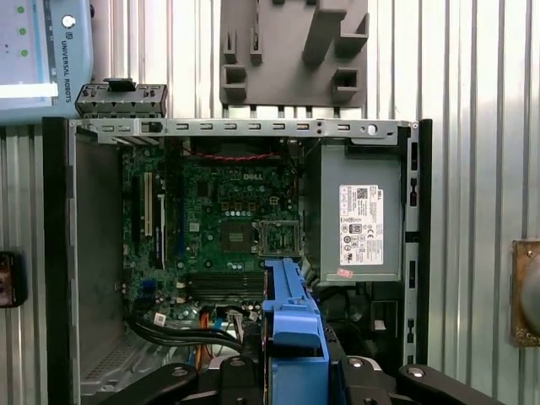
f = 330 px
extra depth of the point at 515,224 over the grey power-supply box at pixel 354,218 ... 160 mm
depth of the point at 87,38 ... 429 mm
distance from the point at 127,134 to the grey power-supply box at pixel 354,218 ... 226 mm
